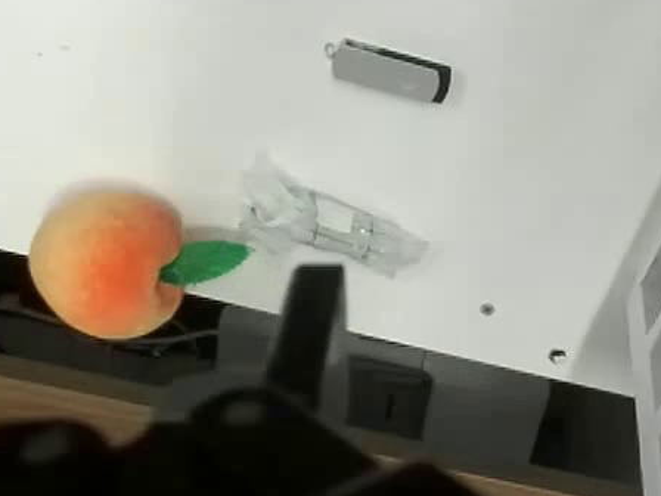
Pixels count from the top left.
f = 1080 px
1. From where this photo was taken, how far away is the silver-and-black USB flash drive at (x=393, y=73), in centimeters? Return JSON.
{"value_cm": 50.8}
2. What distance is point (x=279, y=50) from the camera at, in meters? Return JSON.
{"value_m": 0.516}
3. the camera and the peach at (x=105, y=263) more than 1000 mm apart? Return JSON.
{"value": false}
